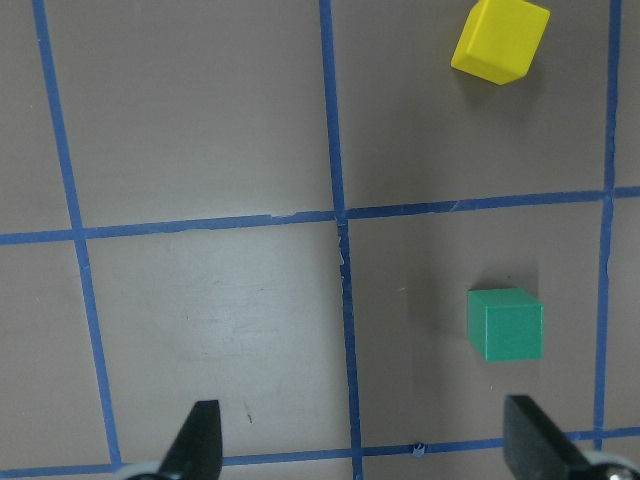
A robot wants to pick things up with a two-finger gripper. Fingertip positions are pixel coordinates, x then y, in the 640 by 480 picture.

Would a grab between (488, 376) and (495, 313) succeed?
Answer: No

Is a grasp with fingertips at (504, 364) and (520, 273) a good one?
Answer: Yes

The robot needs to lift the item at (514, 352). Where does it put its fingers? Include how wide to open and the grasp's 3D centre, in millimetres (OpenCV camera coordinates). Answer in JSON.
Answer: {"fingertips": [[451, 322], [548, 311]], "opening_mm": 87, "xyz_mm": [158, 67, 415]}

